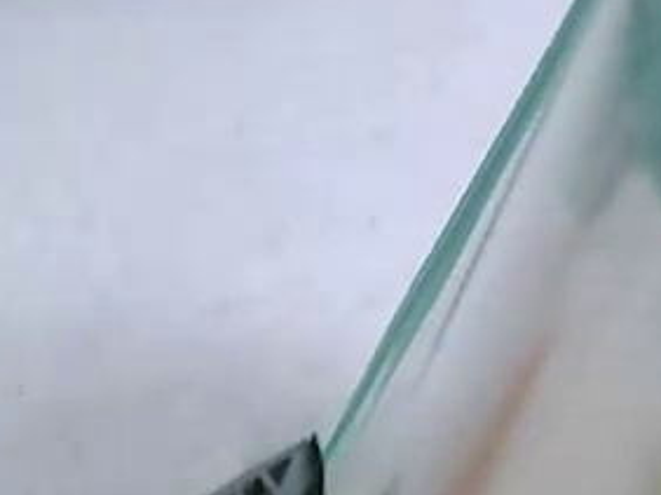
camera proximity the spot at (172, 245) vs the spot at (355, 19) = spot at (172, 245)
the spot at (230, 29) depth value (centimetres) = 39.4
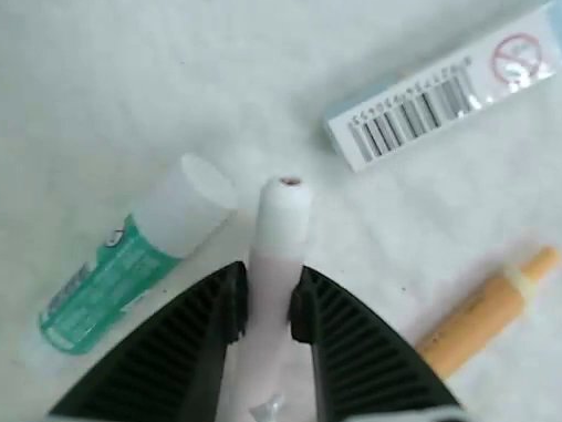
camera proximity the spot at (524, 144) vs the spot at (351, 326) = spot at (351, 326)
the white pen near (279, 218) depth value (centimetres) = 12.5
